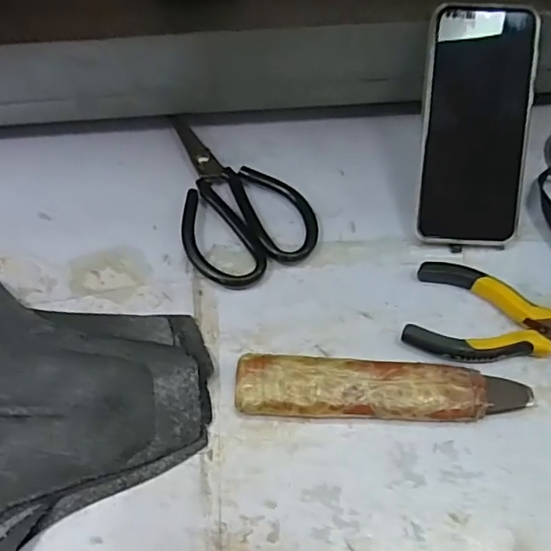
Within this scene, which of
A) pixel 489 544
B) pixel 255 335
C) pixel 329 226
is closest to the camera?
pixel 489 544

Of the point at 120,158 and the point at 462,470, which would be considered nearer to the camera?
the point at 462,470

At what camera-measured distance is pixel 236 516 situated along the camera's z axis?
0.321m

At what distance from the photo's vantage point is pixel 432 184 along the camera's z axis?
421mm

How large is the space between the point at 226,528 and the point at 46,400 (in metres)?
0.140

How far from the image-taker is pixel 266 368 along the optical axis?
0.356m

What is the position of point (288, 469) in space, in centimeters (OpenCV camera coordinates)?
(0.8, 12.3, 33.6)

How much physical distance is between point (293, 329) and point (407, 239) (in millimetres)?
115

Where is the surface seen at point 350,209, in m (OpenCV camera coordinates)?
(0.060, -0.050, 0.445)

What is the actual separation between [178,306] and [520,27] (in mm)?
311

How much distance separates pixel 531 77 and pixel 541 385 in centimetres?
22.1

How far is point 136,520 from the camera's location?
0.320 m

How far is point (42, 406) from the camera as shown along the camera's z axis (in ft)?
1.135

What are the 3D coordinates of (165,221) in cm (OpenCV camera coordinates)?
(-8.6, -4.0, 43.9)

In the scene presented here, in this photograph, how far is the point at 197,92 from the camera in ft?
1.476

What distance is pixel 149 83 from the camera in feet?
1.457

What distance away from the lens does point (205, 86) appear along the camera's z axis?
1.458ft

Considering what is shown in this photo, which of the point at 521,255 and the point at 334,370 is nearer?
the point at 334,370

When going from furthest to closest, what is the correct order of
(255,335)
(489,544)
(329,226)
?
(329,226), (255,335), (489,544)

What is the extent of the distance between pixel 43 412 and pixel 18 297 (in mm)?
96

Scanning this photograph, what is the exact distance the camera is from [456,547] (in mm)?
311

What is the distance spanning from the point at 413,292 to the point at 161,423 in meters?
0.202

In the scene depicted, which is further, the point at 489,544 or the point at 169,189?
the point at 169,189
